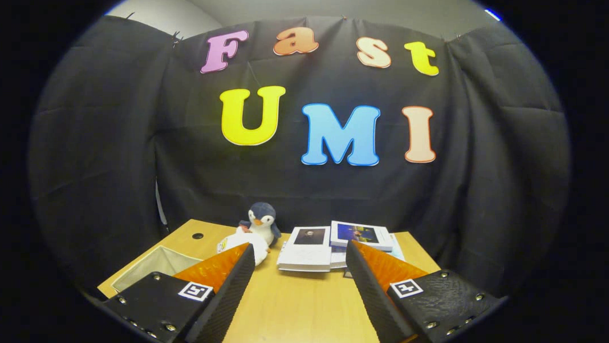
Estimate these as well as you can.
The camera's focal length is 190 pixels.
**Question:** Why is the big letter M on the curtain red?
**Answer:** It isn't red; the M is blue.

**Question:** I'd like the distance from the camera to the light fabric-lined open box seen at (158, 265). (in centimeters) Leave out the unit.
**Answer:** 34.2

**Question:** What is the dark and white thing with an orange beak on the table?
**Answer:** It is a plush penguin.

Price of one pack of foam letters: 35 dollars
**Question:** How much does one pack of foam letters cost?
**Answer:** 35 dollars

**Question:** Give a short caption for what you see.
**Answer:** Gripper over a table facing a decorated black curtain

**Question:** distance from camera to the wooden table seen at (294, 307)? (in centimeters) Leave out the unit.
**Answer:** 38.8

